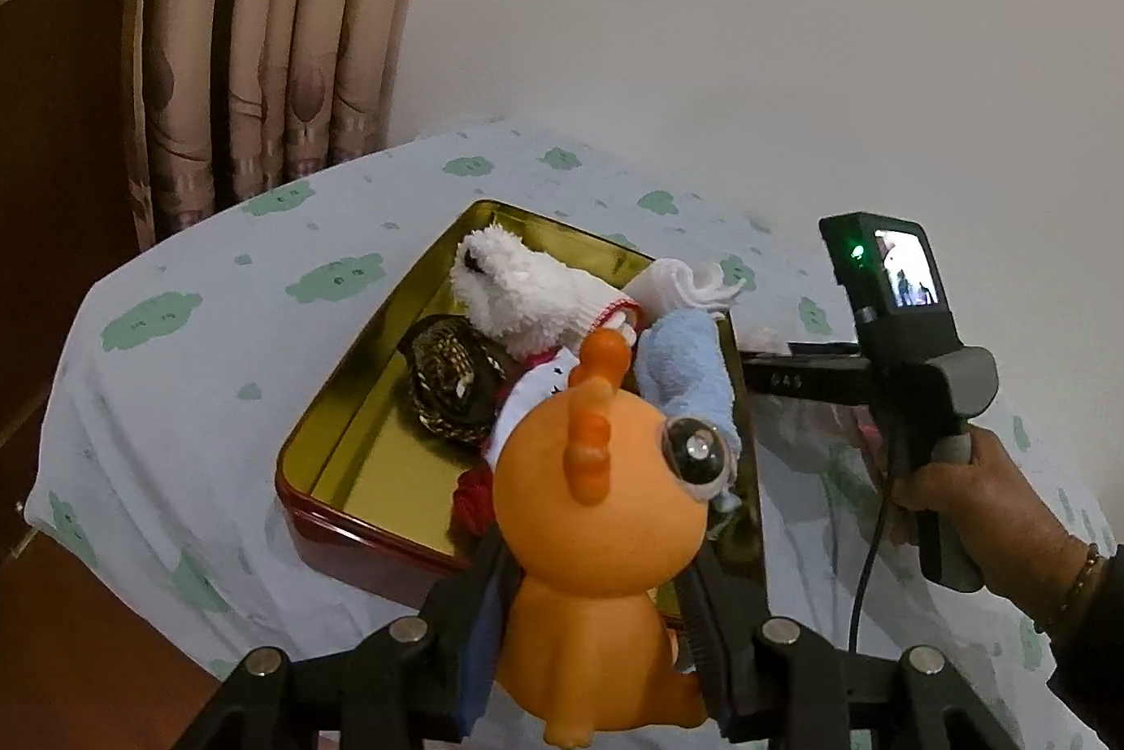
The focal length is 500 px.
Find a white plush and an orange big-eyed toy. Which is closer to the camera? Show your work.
White plush: pixel (531, 303), depth ≈ 22.7 cm
Orange big-eyed toy: pixel (604, 486), depth ≈ 8.4 cm
Depths: 8.4 < 22.7
Answer: orange big-eyed toy
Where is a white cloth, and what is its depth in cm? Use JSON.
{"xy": [193, 358], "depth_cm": 20.7}
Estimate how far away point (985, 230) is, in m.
0.479
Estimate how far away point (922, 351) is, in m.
0.194
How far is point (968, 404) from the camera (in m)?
0.170
